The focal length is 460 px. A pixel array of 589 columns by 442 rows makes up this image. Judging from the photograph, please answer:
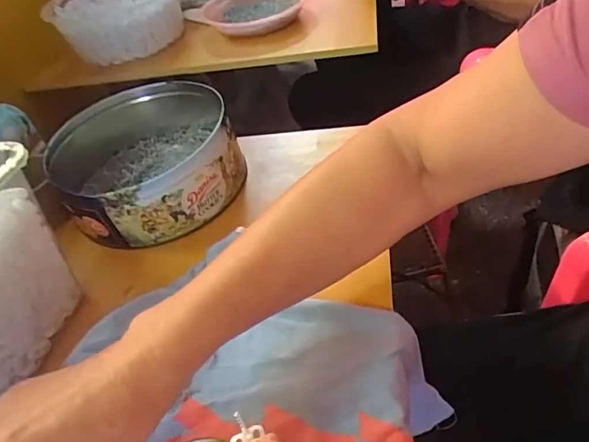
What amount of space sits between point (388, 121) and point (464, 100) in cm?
5.7

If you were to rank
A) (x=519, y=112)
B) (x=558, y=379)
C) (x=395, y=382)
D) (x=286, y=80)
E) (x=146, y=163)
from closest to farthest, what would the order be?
(x=519, y=112), (x=395, y=382), (x=558, y=379), (x=146, y=163), (x=286, y=80)

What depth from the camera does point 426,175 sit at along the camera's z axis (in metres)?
0.318

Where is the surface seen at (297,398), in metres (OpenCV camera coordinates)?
(0.002, 0.121, 0.314)

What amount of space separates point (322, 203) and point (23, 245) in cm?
22.5

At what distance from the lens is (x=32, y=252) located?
35.7 cm

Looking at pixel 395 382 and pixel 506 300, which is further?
pixel 506 300

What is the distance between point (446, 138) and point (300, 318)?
17.2cm

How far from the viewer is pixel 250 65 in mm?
725

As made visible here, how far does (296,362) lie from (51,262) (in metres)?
0.212

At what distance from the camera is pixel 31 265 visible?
35.6 cm

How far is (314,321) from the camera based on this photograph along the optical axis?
355 millimetres

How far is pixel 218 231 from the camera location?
1.479ft

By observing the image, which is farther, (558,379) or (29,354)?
(558,379)

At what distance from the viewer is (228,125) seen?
0.469 meters

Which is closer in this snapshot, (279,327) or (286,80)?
(279,327)

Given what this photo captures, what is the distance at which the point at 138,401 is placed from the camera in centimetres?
24.9

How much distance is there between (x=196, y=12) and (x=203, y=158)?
630 millimetres

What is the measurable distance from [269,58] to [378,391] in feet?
1.807

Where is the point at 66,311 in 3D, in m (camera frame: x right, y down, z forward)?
(-0.193, 0.077, 0.397)

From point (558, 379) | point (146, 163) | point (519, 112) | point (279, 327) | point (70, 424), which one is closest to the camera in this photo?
point (70, 424)

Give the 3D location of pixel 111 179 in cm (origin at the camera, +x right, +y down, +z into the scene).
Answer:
(-20.8, -4.7, 53.1)

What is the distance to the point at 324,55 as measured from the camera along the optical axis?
2.282 ft
